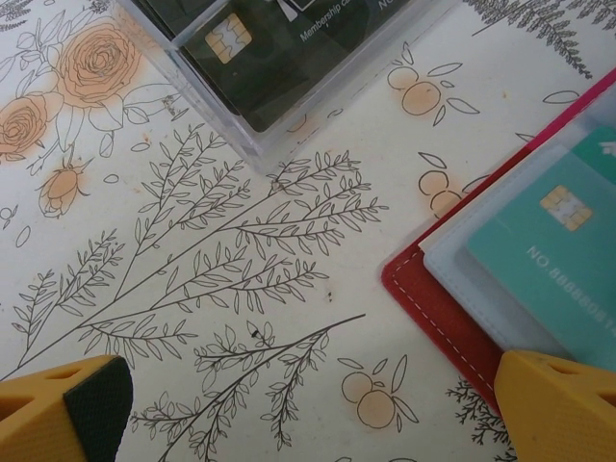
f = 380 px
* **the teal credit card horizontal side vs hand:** right
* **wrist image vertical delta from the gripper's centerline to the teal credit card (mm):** 26 up
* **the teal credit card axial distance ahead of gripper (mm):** 17
